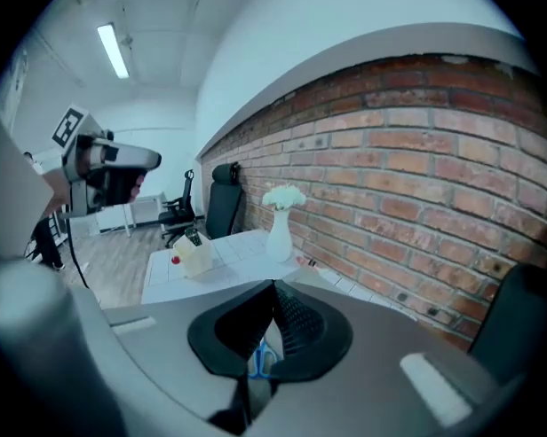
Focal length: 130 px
Need depth of the surface at [195, 209] from the camera.
=> 2.887 metres.
I'm trying to figure out if the surface at [187, 116] or the surface at [388, 169] is closer to the camera. Which?
=> The surface at [388, 169].
Looking at this photo, what's the depth of the surface at [298, 278]?
=> 0.358 metres.
From where the camera sits, does the surface at [272, 128] lie nearer than the surface at [163, 277]?
=> No.
Tell me how far into the scene the surface at [353, 210] sits, measured from the camera.
=> 0.372 metres.
What distance is there between the surface at [272, 128] and the surface at [298, 278]?
=> 0.683 metres.
how far away is the surface at [187, 116] from the surface at [353, 210]
=> 3.485 metres.
